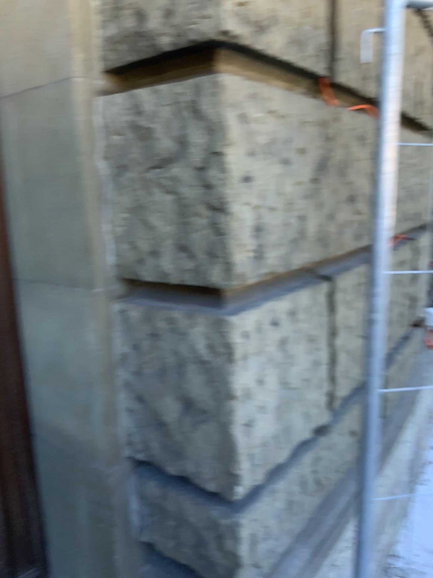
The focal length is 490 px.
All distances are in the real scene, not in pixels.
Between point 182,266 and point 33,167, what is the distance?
528 millimetres

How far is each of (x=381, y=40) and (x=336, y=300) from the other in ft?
2.54

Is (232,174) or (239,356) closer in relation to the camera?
(232,174)

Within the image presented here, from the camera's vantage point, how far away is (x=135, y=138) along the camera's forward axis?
3.75ft

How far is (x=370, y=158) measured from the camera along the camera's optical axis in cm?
168

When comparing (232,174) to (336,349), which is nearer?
(232,174)

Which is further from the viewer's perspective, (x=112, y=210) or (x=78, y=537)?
(x=78, y=537)

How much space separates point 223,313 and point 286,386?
0.34 metres

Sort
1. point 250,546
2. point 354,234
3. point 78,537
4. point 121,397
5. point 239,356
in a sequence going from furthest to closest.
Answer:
point 354,234
point 78,537
point 121,397
point 250,546
point 239,356

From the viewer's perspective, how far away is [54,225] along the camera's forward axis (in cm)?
130

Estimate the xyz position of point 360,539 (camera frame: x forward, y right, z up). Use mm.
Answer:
(1435, 423, -744)

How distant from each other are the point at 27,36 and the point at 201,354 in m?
0.91

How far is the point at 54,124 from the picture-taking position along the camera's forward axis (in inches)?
48.2

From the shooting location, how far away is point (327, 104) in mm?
1408

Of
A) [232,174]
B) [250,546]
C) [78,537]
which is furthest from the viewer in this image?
[78,537]

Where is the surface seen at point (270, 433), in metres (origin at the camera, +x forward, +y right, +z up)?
(1.25, 0.14, -0.37)

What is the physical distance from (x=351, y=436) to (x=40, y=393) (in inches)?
43.7

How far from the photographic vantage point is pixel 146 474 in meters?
1.39

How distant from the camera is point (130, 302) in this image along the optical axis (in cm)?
128

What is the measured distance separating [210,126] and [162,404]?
27.5 inches

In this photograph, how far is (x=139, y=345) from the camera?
4.16 ft

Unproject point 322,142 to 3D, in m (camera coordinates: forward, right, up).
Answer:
(1.37, 0.30, 0.41)

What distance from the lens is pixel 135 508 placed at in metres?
1.41
